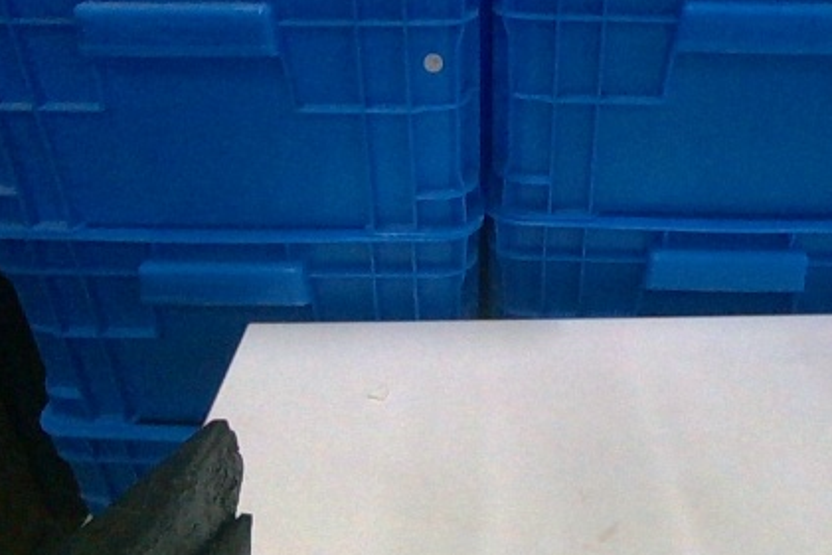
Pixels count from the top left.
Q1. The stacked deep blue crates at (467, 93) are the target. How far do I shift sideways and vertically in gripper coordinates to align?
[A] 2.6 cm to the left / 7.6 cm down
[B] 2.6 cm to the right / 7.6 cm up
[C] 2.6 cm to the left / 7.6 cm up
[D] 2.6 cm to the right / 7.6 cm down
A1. A

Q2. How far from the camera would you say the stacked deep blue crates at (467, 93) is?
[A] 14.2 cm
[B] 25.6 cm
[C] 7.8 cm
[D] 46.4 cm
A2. D

